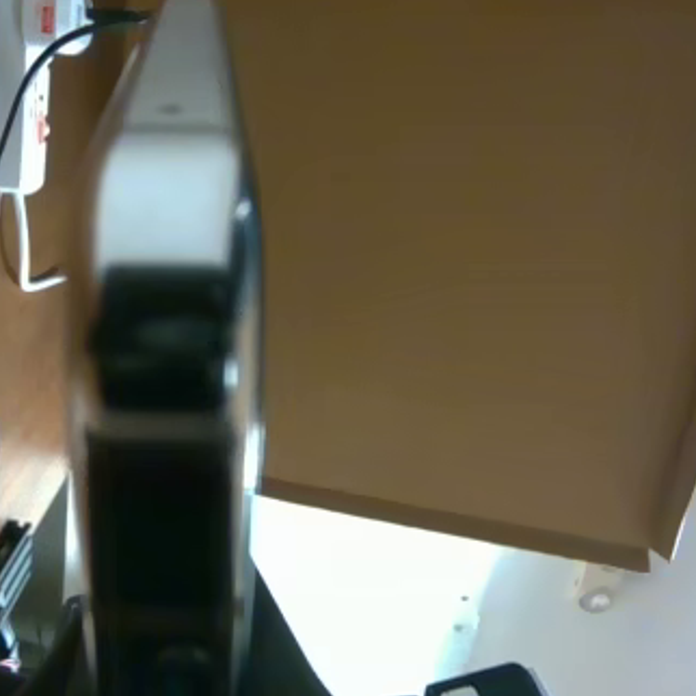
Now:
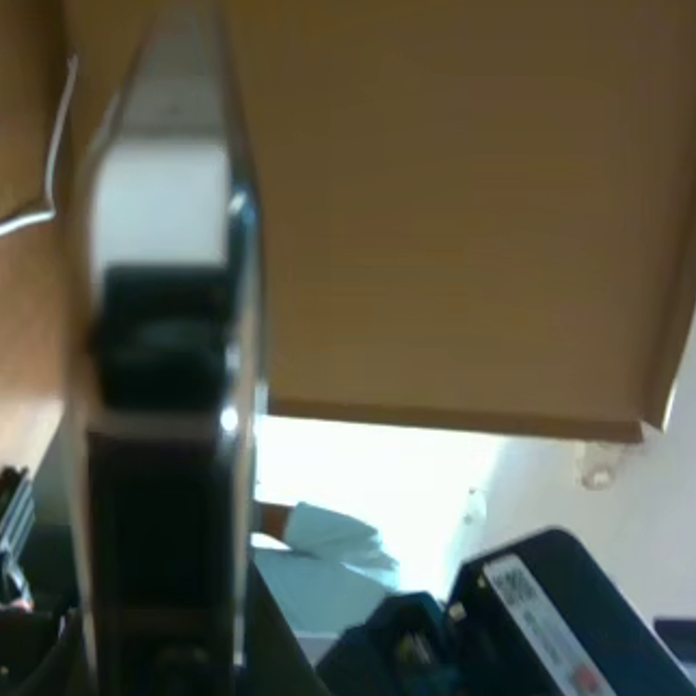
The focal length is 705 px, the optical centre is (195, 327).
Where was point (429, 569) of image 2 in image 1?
[413, 676]
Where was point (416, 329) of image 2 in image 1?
[429, 429]
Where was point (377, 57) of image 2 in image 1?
[416, 162]
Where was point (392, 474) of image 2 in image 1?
[385, 571]
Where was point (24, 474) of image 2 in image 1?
[26, 529]
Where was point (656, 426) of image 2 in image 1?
[663, 556]
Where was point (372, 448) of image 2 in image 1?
[367, 542]
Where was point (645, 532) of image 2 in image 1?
[641, 664]
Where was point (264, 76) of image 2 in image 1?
[306, 168]
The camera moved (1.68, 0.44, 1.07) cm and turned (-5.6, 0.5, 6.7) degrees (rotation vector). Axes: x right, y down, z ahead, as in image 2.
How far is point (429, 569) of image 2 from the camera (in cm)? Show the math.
In image 1: (413, 676)
Lens distortion: small
With the camera's turn undone = (413, 676) rotated by (5.6, -0.5, -6.7) degrees = (431, 567)
Parallax in x = 431 - 429 = 2 px, too small to triangulate
Depth ≈ 275.4 cm
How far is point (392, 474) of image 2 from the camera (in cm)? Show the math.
In image 1: (385, 571)
Lens distortion: small
With the camera's turn undone = (385, 571) rotated by (5.6, -0.5, -6.7) degrees = (396, 473)
Parallax in x = 396 - 392 = 4 px, too small to triangulate
Depth ≈ 261.9 cm
